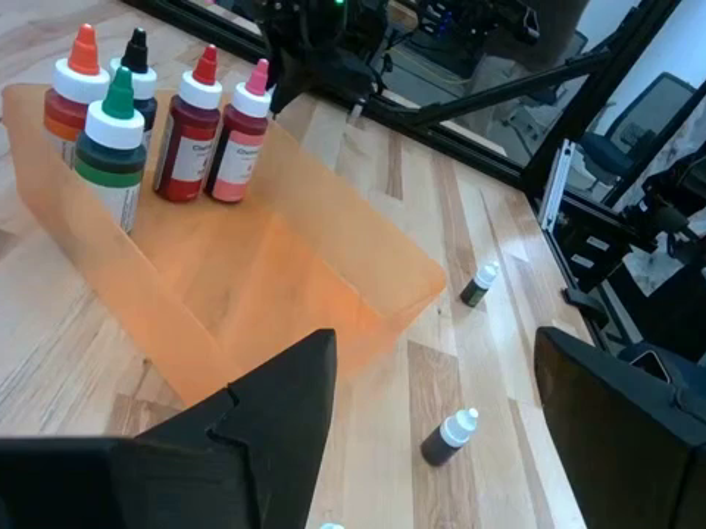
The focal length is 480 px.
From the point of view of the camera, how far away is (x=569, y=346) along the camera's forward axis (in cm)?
8.9

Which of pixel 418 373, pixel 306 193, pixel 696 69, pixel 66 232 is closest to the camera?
pixel 66 232

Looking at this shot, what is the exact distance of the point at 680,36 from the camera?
11.100 ft

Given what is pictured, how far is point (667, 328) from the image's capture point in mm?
2221

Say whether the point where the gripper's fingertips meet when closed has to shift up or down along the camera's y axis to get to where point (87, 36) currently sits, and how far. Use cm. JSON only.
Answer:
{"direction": "up", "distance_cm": 14.9}

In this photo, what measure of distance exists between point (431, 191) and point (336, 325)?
32.8 centimetres

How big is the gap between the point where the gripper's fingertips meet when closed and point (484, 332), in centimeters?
34.7

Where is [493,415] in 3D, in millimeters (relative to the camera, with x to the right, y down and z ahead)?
(109, 117, 359)

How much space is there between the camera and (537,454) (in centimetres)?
34.5

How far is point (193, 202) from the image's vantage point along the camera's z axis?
41.0 cm

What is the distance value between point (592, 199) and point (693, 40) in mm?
3596

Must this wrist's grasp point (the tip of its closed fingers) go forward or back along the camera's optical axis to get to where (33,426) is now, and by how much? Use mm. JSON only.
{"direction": "forward", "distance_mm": 125}

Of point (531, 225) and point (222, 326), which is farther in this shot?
point (531, 225)

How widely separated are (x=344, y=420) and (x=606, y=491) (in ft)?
0.799

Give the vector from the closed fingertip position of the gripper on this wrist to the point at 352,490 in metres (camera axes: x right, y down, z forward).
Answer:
(-0.020, 0.108, 0.161)

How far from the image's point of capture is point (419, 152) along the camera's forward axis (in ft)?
2.403

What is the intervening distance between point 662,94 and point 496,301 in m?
3.803

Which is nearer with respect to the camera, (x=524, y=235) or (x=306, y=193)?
(x=306, y=193)

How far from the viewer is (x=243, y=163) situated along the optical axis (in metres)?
0.402

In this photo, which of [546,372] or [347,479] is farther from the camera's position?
[347,479]

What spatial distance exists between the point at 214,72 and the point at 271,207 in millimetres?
132

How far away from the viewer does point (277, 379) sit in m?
0.079

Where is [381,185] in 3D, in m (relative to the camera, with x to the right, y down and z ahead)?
(0.036, -0.096, 0.584)

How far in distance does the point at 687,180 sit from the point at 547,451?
2.129 ft

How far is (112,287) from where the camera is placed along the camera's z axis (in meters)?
0.284

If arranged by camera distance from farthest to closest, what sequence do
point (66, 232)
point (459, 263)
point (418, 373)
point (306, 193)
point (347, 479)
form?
1. point (459, 263)
2. point (306, 193)
3. point (418, 373)
4. point (66, 232)
5. point (347, 479)

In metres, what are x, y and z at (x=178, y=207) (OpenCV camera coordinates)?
(-0.139, -0.045, 0.397)
